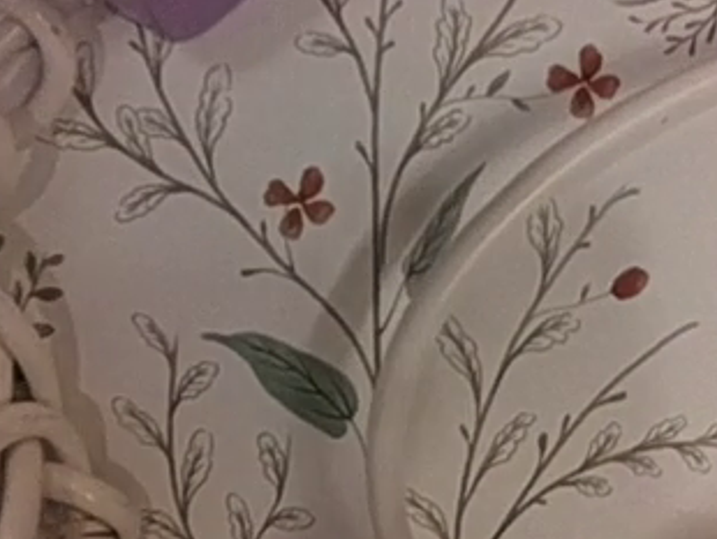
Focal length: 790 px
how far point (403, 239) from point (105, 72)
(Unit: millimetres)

~74 millimetres.

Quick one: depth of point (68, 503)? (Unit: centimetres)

~15.2 centimetres.

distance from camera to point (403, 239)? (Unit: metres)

~0.158 metres.

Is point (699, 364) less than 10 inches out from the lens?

Yep.

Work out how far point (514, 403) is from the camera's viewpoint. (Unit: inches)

~6.2 inches.

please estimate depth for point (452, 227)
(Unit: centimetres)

~15.7 centimetres.

